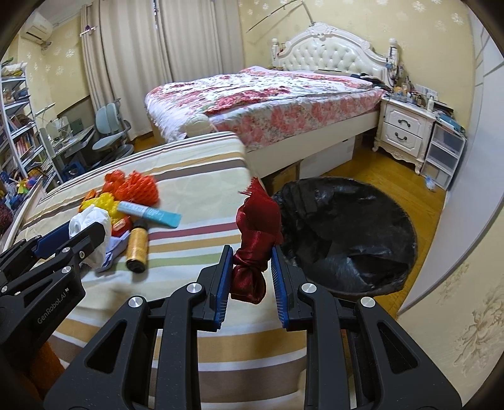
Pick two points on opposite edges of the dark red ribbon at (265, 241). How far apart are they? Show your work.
True span ≈ 2.5 cm
Edges: (241, 239), (280, 243)
Span in pixels = √((280 - 241)² + (243 - 239)²) = 39 px
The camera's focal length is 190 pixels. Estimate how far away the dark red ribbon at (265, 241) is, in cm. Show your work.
Depth = focal length · true span / span in pixels = 190 · 2.5 / 39 = 12.2 cm
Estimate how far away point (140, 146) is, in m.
2.275
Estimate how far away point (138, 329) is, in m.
0.048
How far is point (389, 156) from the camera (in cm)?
148.5
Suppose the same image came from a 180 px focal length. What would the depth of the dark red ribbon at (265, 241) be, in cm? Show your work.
Depth = focal length · true span / span in pixels = 180 · 2.5 / 39 = 11.5 cm
